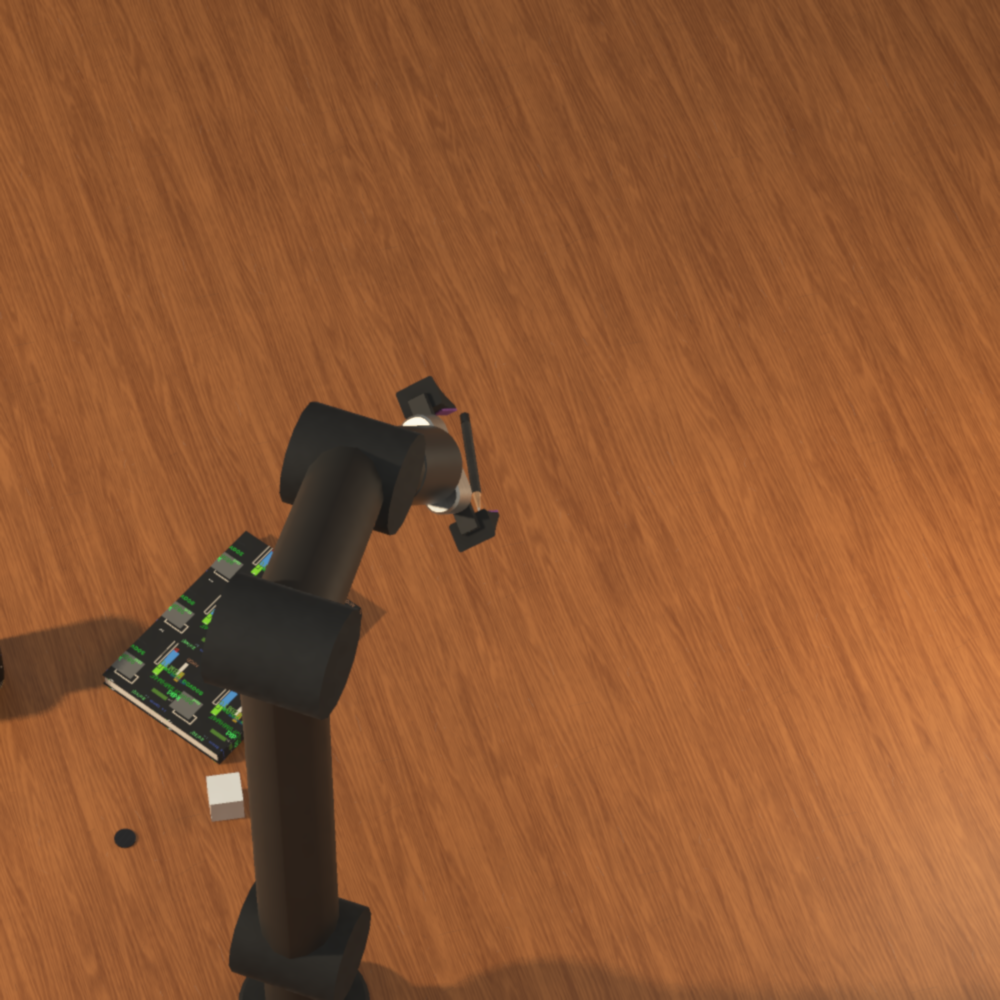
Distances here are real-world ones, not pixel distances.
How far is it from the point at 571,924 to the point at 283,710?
0.67 m

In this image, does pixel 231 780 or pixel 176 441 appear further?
pixel 176 441

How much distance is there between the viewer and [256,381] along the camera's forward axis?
4.23m

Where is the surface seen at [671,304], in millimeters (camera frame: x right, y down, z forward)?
(180, -205, 4292)

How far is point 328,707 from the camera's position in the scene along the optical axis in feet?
10.73

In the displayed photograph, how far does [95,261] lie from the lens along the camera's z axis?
4.32 m

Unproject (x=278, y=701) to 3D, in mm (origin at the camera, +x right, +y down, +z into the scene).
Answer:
(-176, 160, 3252)

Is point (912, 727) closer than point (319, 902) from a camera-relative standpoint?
No

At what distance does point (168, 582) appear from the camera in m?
4.08

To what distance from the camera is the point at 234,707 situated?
13.061ft

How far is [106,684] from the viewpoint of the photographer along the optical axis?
13.165ft

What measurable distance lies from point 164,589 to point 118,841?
293 mm

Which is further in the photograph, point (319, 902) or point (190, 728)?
point (190, 728)

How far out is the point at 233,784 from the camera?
3.91m

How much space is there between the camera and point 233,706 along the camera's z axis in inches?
156.76

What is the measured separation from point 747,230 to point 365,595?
615 millimetres

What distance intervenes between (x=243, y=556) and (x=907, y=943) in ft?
2.52
